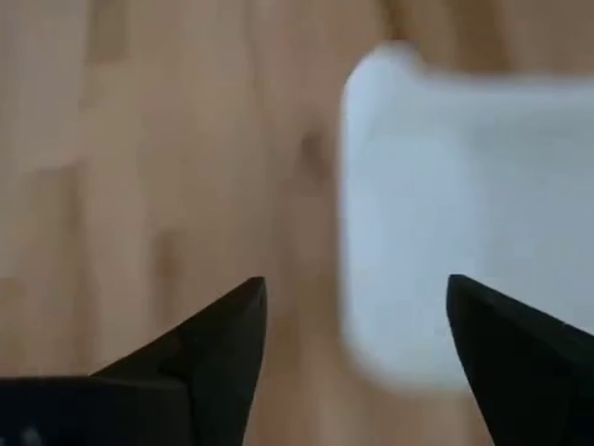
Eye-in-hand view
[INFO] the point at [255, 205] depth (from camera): 10.6 inches
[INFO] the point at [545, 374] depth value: 2.5 inches
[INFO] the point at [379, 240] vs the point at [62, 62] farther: The point at [62, 62]
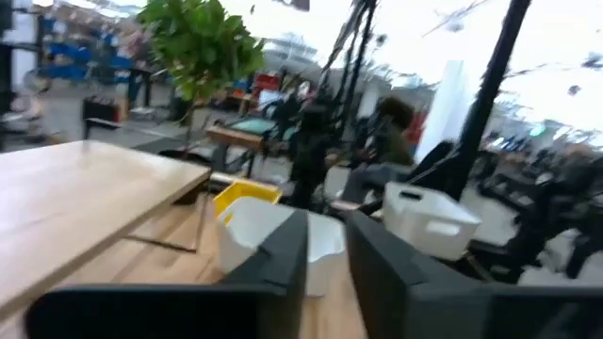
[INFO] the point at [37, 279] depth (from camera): 6.9 inches
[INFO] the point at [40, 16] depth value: 144.4 inches
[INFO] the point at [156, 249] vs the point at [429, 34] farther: The point at [429, 34]
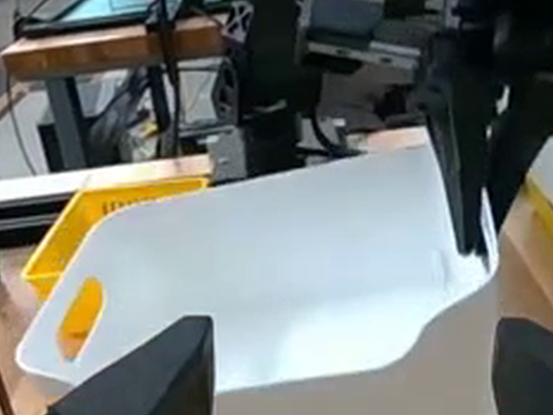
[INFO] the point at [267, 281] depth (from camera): 17.7 inches
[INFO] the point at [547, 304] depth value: 20.1 inches
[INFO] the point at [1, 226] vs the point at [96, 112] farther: The point at [96, 112]
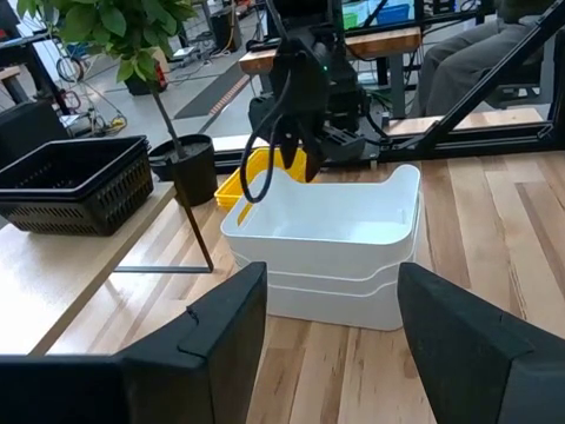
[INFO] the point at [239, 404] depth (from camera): 3.0 inches
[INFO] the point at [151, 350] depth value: 2.4 inches
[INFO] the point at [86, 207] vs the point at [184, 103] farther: The point at [184, 103]
